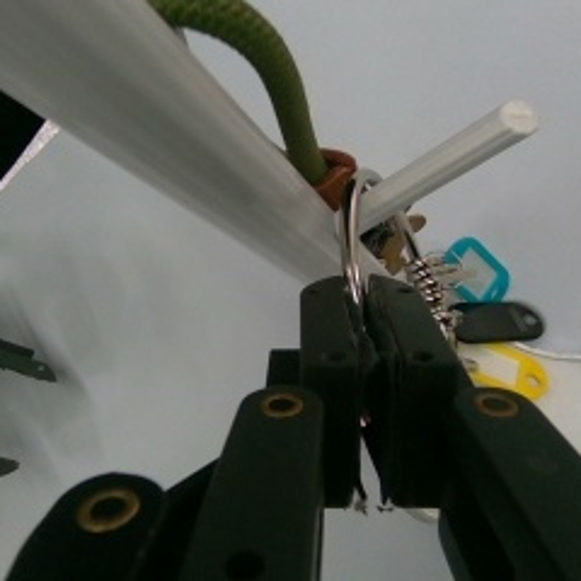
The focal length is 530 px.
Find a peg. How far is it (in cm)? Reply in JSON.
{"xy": [458, 151], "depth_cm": 9.4}
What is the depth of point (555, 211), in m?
0.242
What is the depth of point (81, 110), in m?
0.062
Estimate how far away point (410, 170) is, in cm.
10.4
